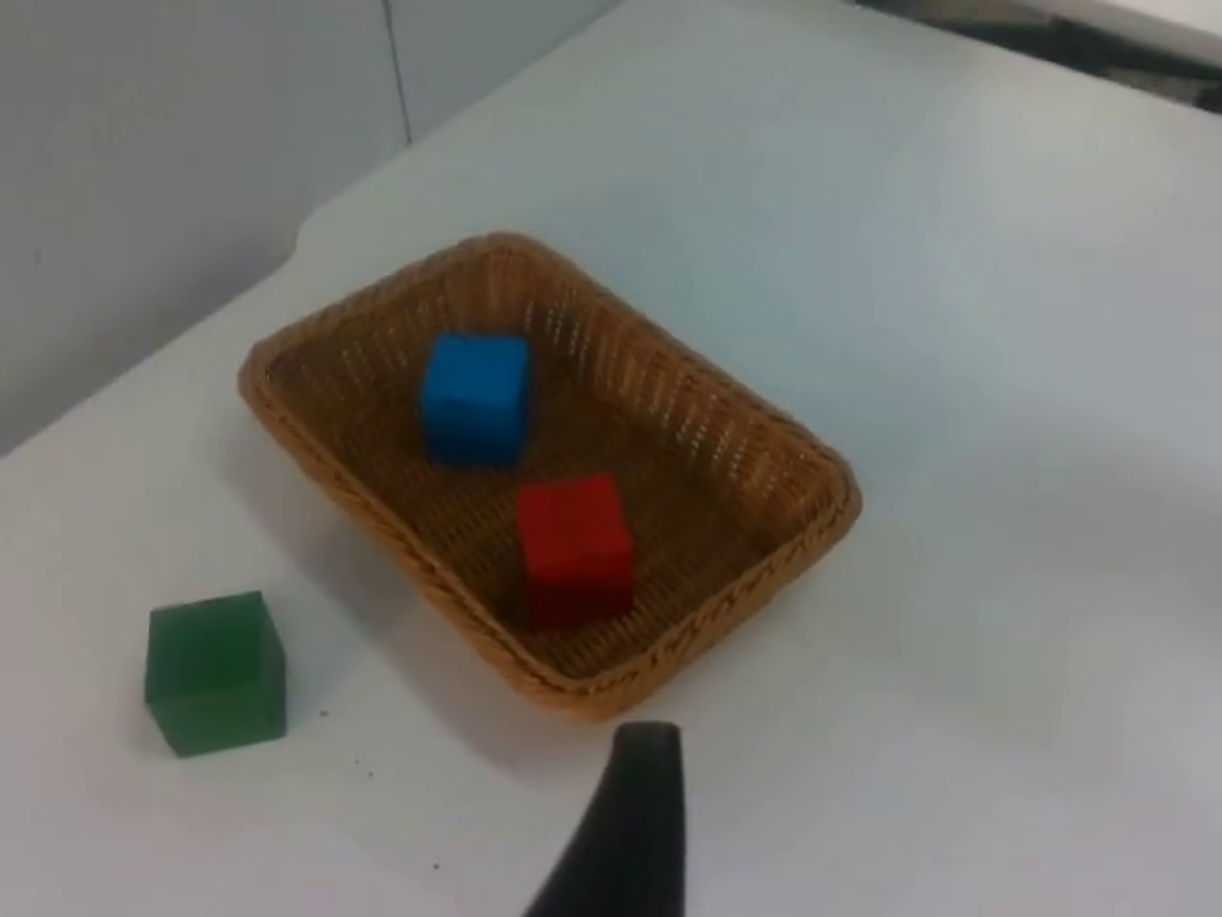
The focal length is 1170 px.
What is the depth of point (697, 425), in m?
0.618
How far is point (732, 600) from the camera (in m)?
0.513
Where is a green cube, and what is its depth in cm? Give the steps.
Position in the image: (214, 667)
Opposite edges: (201, 603), (227, 748)
Size in the image = sqrt((227 - 201)^2 + (748 - 603)^2) = 147 px
Actual size ≈ 6.6 cm
Distance = focal length * actual size / size in the image = 1170 * 6.6 / 147 = 52.5 cm
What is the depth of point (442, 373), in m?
0.610
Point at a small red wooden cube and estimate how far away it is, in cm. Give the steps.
Position in the image: (569, 520)
Opposite edges: (567, 479), (587, 621)
Size in the image = sqrt((587 - 567)^2 + (621 - 479)^2) = 143 px
Actual size ≈ 6.9 cm
Distance = focal length * actual size / size in the image = 1170 * 6.9 / 143 = 56.5 cm
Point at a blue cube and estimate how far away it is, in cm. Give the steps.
Position in the image: (478, 381)
Opposite edges: (471, 466), (478, 334)
Size in the image = sqrt((478 - 471)^2 + (466 - 334)^2) = 132 px
Actual size ≈ 7.1 cm
Distance = focal length * actual size / size in the image = 1170 * 7.1 / 132 = 62.9 cm
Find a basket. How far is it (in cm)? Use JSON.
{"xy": [736, 497], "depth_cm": 61.1}
